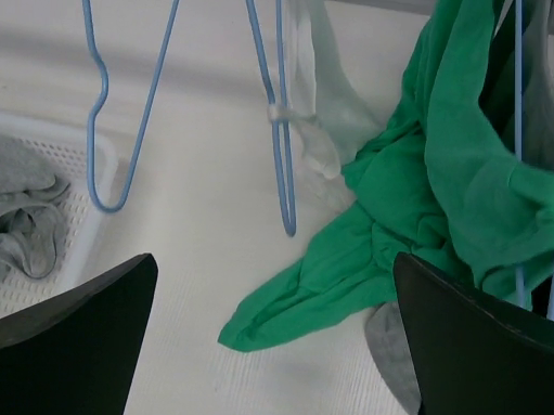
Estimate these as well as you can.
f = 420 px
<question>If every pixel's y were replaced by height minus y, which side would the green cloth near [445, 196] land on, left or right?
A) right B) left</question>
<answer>A</answer>
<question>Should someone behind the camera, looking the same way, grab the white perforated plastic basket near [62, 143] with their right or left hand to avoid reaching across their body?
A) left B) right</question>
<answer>A</answer>
